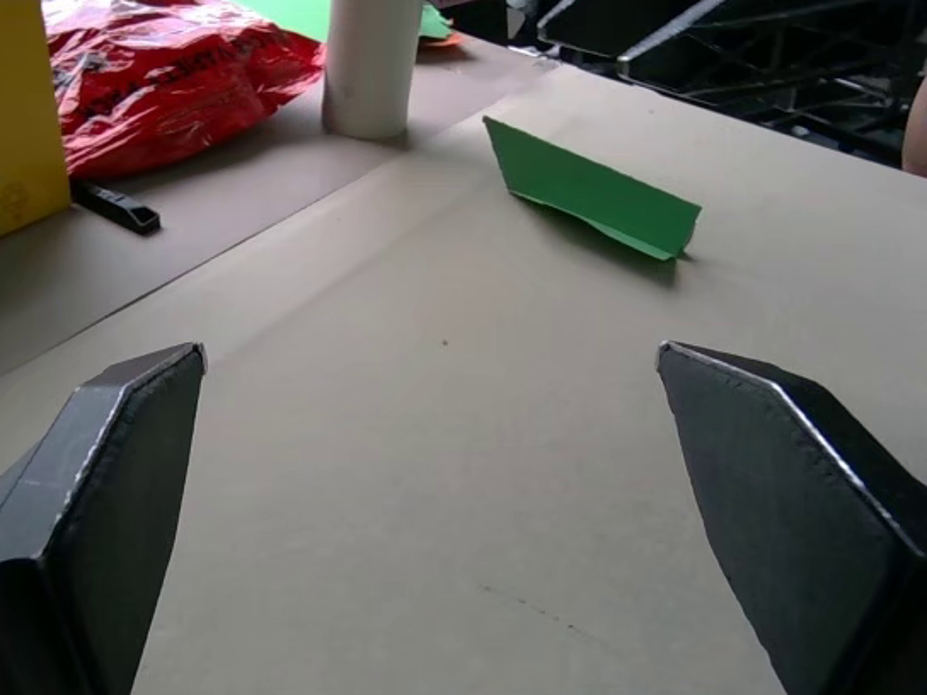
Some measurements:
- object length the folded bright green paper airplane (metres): 0.118
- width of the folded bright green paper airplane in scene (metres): 0.031
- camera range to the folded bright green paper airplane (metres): 0.374
